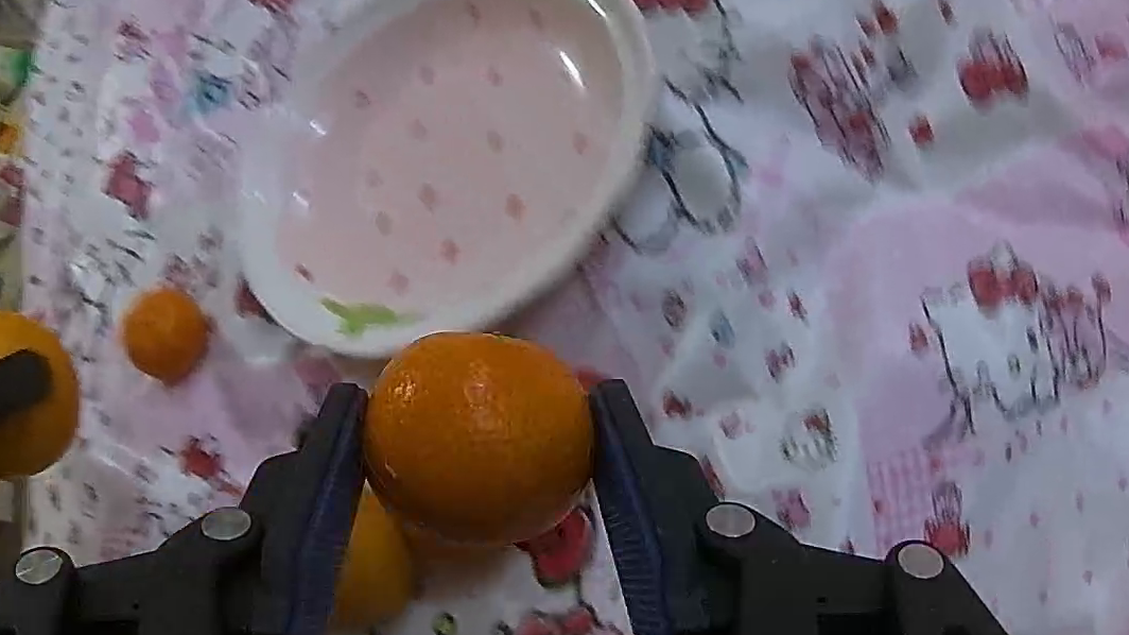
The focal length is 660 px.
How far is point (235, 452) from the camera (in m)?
0.267
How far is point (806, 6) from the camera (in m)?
0.216
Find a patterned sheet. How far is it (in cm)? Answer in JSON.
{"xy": [972, 253], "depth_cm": 16.5}
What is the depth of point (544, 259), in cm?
21.5
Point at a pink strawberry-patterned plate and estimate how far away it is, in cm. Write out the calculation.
Location: (441, 157)
Edges: (257, 294), (639, 14)
Size in pixels = √((639 - 257)² + (294 - 14)²) = 474 px
Real size ≈ 19.5 cm
Depth = focal length × real size / size in pixels = 660 × 19.5 / 474 = 27.2 cm
